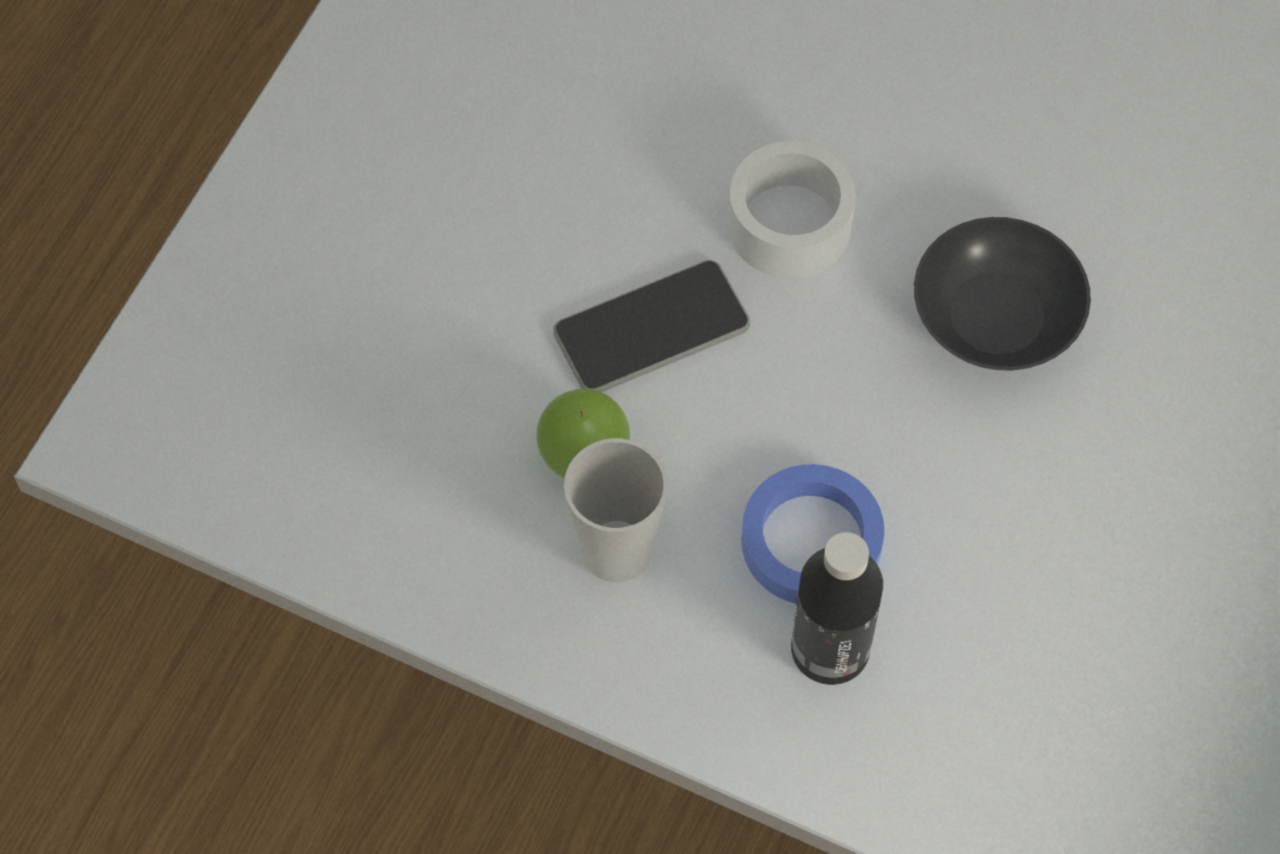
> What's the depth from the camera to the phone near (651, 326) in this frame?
2.09m
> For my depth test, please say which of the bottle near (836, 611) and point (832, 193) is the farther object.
Point (832, 193)
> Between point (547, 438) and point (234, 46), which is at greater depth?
Point (234, 46)
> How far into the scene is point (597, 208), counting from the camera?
2.15m
